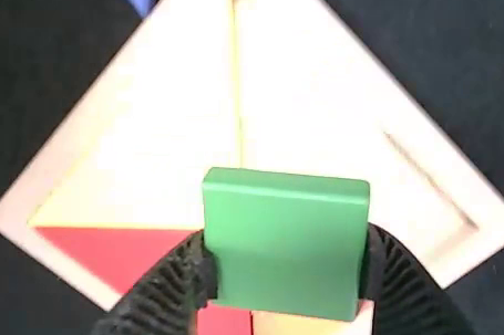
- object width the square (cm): 3.9
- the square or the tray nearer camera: square
